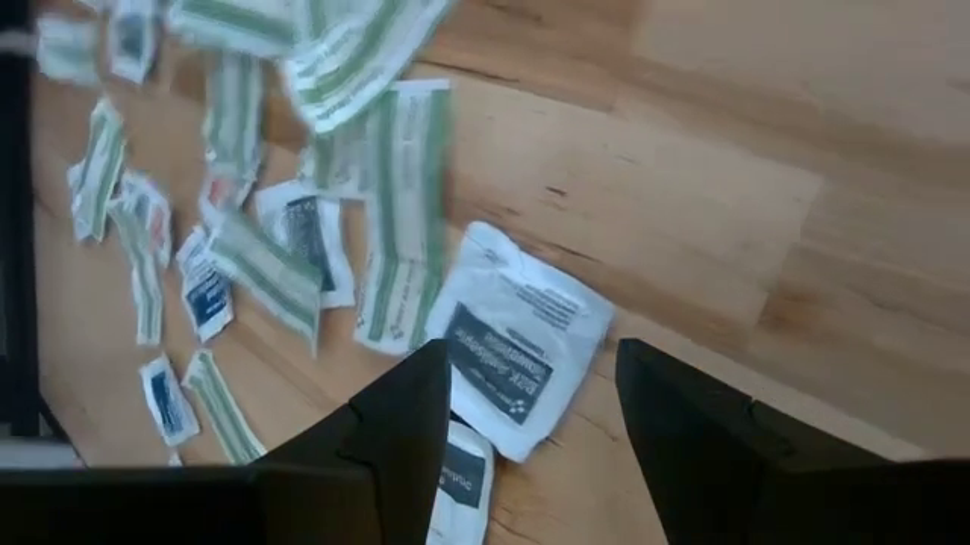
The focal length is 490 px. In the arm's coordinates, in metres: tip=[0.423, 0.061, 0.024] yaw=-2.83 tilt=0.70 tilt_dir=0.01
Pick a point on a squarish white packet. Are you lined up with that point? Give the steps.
Squarish white packet: pixel (516, 356)
Spot straight below the gripper: (591, 333)
Offset right in the picture: about -0.022 m
Offset up in the picture: about -0.011 m
Picture right, in the arm's axes = (cos(yaw), sin(yaw)) = (cos(-2.83), sin(-2.83)) = (-0.952, -0.307)
Picture up, in the arm's axes = (-sin(yaw), cos(yaw)) = (0.307, -0.952)
Move = offset right * picture right + offset up * picture up = -0.022 * (-0.952, -0.307) + (-0.011) * (0.307, -0.952) = (0.018, 0.017) m
Goal = tip + move = (0.423, 0.061) + (0.018, 0.017) = (0.441, 0.078) m
Length of the move = sqrt(0.018^2 + 0.017^2) = 0.025 m
Lined up (within 0.02 m)? 0.025 >= 0.02, so no
